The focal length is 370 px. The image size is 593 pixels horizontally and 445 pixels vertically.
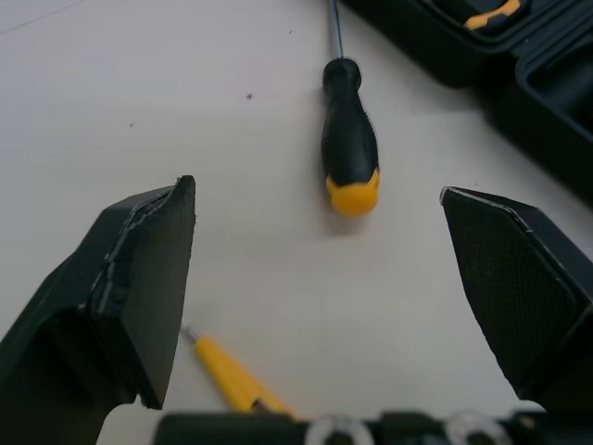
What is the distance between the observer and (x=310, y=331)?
154 millimetres

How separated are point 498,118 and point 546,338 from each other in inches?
7.61

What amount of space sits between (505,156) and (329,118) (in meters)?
0.10

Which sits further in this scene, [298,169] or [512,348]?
[298,169]

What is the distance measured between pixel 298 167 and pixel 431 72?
11.5 cm

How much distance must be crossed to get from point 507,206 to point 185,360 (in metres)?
0.13

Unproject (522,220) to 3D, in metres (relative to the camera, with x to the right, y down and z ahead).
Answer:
(0.042, 0.000, 0.068)

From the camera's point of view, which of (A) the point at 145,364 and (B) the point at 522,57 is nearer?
(A) the point at 145,364

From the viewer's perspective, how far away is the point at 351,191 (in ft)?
0.58

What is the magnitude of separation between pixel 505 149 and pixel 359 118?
0.09 meters

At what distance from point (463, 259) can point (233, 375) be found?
4.04 inches

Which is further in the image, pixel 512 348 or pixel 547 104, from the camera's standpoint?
pixel 547 104

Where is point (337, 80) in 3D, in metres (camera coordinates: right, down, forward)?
(0.024, -0.083, 0.214)

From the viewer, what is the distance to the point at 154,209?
2.82 inches

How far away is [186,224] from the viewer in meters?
0.09

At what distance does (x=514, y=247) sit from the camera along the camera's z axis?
67 millimetres

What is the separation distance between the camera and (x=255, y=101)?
223mm

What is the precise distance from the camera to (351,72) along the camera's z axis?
21.4 centimetres

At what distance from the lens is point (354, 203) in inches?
6.97

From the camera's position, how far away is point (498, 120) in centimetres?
21.7

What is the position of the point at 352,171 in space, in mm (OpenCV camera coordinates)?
(27, -25, 180)
